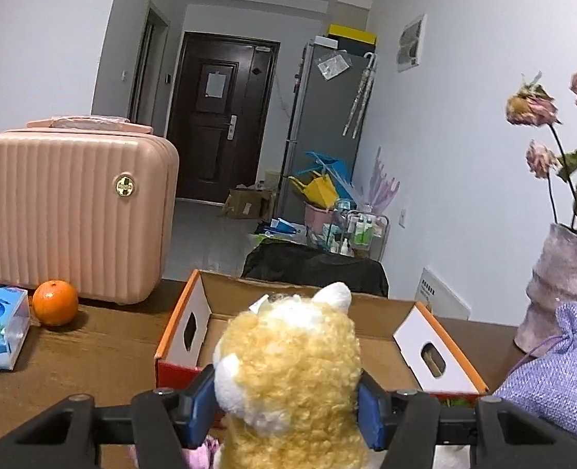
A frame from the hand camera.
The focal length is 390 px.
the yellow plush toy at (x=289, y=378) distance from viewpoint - 4.5 in
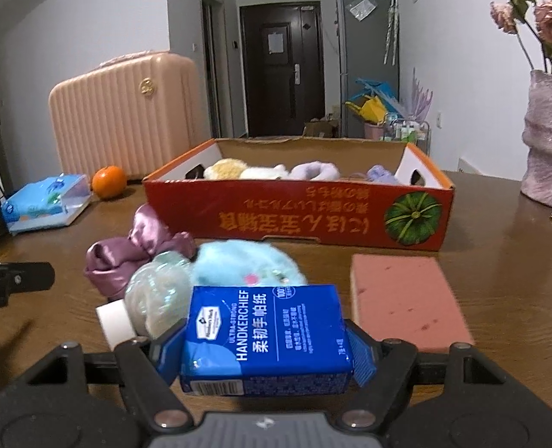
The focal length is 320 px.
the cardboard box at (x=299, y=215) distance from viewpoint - 12.4 in
